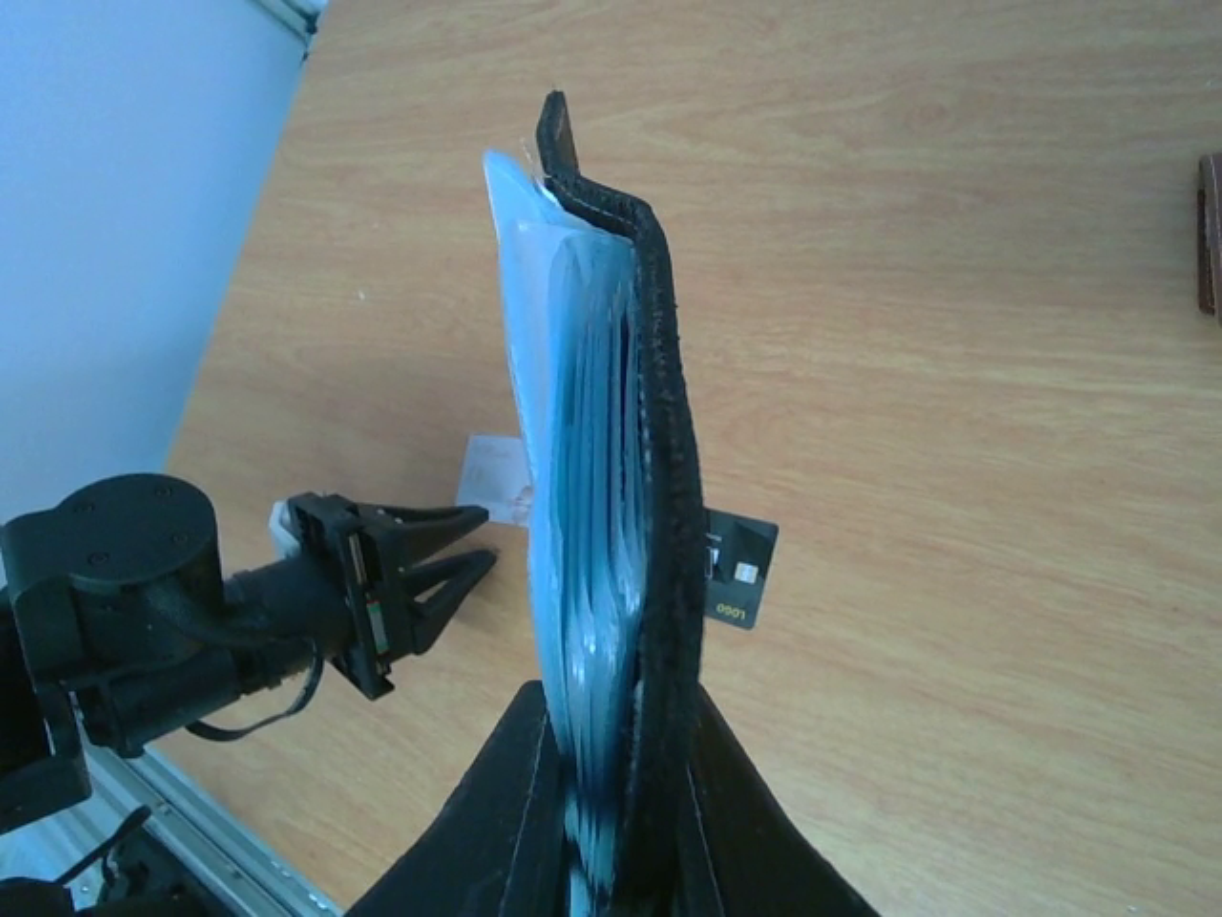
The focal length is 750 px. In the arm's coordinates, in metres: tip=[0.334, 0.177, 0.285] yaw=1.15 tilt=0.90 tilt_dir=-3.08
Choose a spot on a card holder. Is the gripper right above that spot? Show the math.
Card holder: pixel (615, 478)
Where the gripper would land: (936, 703)
Error right in the image ≈ 0.013 m (measured parallel to the ground, though from here the point appears left of the landing spot)
Error up in the image ≈ 0.025 m
Image right, in the arm's axes = (cos(yaw), sin(yaw)) = (cos(1.15), sin(1.15)) = (0.408, 0.913)
Image up, in the arm's axes = (-sin(yaw), cos(yaw)) = (-0.913, 0.408)
Move = error right · image right + error up · image up = 0.013 · (0.408, 0.913) + 0.025 · (-0.913, 0.408) = (-0.018, 0.022) m
New position = tip + move = (0.334, 0.177) + (-0.018, 0.022) = (0.316, 0.199) m
Distance to move = √((-0.018)² + 0.022²) = 0.028 m
Lined up (within 0.02 m)? 0.028 ≥ 0.02, so no
